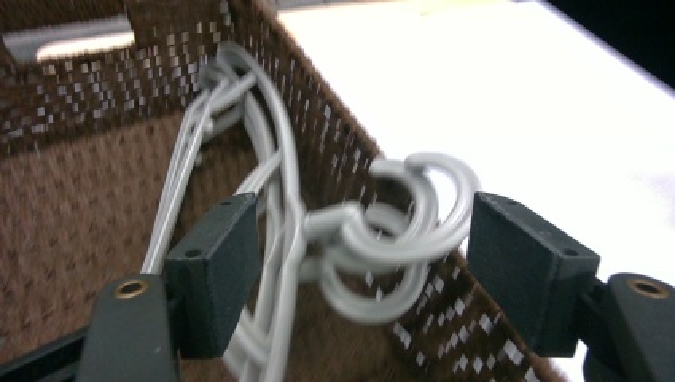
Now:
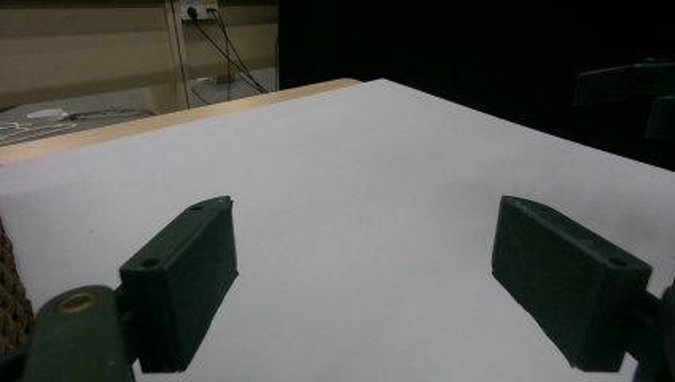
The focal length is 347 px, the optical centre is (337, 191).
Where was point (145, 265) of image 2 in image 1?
on the gripper
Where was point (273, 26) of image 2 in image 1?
out of view
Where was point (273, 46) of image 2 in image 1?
out of view
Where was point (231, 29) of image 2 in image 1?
out of view
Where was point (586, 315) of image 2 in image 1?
on the gripper
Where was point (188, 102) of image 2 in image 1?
out of view
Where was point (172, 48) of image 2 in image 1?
out of view
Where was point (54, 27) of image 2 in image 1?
out of view
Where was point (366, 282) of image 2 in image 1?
hidden
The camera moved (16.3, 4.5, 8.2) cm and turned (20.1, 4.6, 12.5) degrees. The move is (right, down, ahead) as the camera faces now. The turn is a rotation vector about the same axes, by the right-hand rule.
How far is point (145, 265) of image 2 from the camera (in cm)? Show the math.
Match in image 1: it moves with the camera, so can't triangulate
Depth ~ 6.7 cm
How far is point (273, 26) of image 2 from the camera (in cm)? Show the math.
Match in image 1: out of view, so can't triangulate
Depth ~ 173.9 cm
